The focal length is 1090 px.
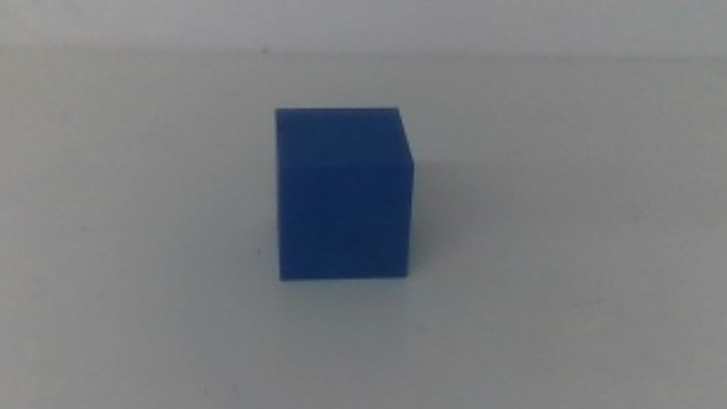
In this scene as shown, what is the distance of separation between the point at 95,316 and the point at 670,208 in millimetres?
255

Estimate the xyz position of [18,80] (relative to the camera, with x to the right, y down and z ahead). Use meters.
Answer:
(-0.189, -0.068, 0.605)

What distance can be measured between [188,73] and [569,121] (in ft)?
0.69

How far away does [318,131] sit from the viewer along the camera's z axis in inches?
16.92

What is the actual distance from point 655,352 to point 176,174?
23.7cm

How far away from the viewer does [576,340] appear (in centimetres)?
40.2

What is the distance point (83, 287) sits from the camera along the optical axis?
0.43 metres

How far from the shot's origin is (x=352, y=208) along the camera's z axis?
0.41m

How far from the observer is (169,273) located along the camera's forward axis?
43.8 centimetres

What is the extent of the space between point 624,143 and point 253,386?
25.6 centimetres

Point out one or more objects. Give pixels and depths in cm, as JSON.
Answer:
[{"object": "blue cube", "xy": [345, 193], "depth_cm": 41.1}]

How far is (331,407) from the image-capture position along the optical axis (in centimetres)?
36.7

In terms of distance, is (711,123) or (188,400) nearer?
(188,400)

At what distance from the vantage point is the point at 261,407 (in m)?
0.37

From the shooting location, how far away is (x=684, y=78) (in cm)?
61.6

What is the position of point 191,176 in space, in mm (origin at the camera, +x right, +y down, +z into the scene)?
(-80, -13, 510)

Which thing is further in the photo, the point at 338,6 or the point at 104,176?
the point at 338,6

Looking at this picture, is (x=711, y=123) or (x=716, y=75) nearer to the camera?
(x=711, y=123)
